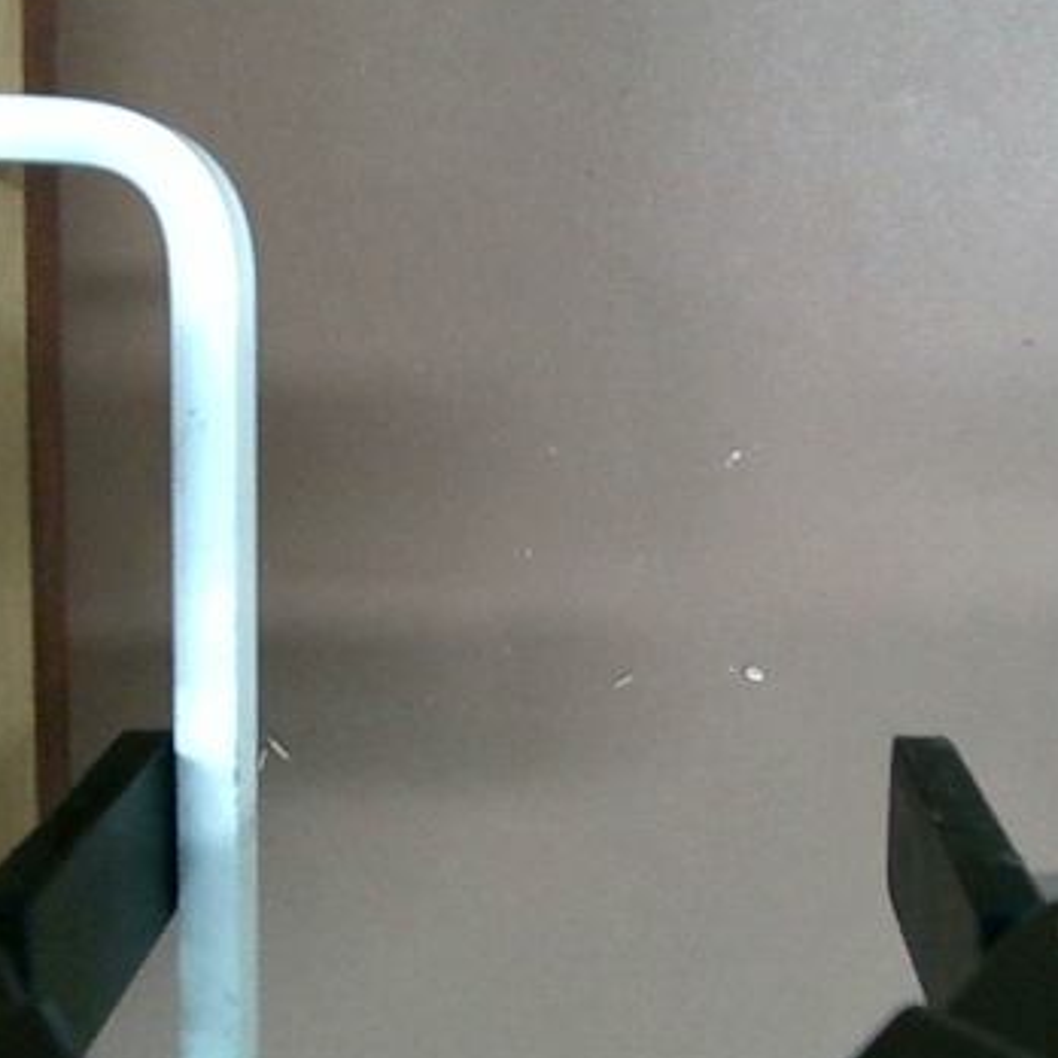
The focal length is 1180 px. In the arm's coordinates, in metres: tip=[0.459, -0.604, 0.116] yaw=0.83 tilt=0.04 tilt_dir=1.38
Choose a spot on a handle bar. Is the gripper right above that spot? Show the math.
Handle bar: at (217, 533)
Spot straight below the gripper: (560, 579)
Error right in the image ≈ -0.035 m
Error up in the image ≈ 0.045 m
Image right, in the arm's axes = (cos(yaw), sin(yaw)) = (cos(0.83), sin(0.83)) = (0.675, 0.738)
Image up, in the arm's axes = (-sin(yaw), cos(yaw)) = (-0.738, 0.675)
Move = error right × image right + error up × image up = -0.035 × (0.675, 0.738) + 0.045 × (-0.738, 0.675) = (-0.057, 0.005) m
Goal = tip + move = (0.459, -0.604) + (-0.057, 0.005) = (0.402, -0.599) m
Distance to move = √((-0.057)² + 0.005²) = 0.057 m
Lined up (within 0.02 m)? 0.057 ≥ 0.02, so no
